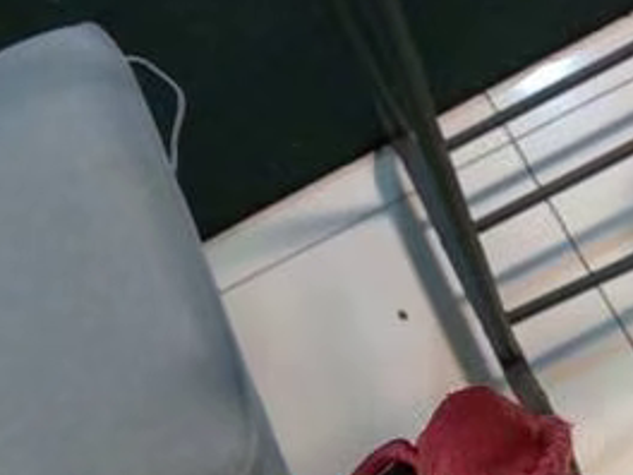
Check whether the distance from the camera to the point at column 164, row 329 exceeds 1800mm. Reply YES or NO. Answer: NO
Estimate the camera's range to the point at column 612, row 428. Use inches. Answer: 39.7in from the camera.
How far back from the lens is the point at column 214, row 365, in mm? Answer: About 796mm from the camera.
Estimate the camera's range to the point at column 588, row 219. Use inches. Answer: Roughly 44.8in.
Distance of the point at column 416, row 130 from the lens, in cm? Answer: 63.9cm, roughly.
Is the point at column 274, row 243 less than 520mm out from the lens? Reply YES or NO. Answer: NO
